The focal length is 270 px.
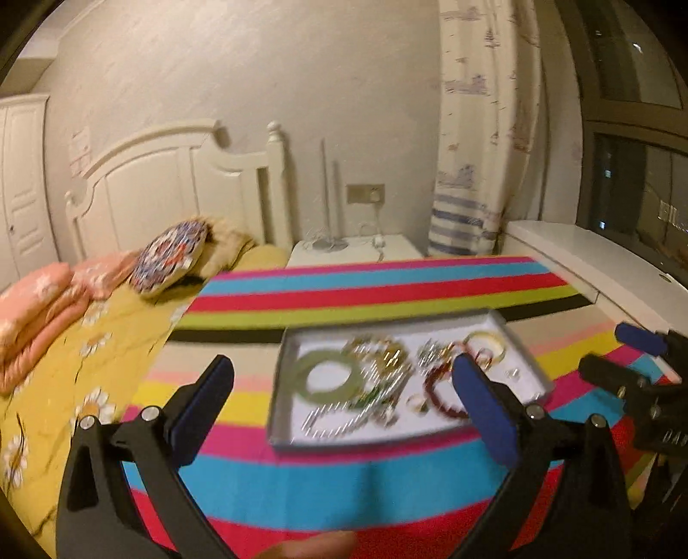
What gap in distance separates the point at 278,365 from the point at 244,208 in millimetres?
1019

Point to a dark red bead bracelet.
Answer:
(442, 400)

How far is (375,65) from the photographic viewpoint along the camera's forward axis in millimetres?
884

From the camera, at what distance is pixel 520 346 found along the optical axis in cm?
26.8

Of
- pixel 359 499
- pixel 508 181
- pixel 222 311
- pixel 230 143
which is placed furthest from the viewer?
pixel 230 143

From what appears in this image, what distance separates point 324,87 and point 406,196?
63.9 cm

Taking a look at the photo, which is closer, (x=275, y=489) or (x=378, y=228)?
(x=275, y=489)

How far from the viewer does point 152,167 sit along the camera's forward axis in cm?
97.3

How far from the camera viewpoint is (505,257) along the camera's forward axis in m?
0.58

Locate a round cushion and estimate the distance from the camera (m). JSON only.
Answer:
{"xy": [170, 256], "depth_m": 0.774}

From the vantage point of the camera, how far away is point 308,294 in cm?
47.1

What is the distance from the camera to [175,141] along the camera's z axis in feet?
3.04

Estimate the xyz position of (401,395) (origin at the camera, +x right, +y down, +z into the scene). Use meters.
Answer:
(0.062, 0.120, 0.260)

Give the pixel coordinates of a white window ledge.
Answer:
[602, 267]

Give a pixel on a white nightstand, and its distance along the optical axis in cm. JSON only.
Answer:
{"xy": [356, 250], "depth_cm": 106.5}

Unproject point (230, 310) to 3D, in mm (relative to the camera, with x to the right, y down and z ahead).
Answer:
(-197, 48, 433)

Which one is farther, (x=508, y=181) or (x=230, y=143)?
(x=230, y=143)

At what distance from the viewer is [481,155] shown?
0.77m

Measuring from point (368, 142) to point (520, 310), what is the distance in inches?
38.11

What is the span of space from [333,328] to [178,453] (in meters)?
0.28

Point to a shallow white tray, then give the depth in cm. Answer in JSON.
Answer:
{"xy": [284, 357], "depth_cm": 30.0}

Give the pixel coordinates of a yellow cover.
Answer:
(65, 365)

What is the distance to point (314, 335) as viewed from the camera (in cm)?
34.0
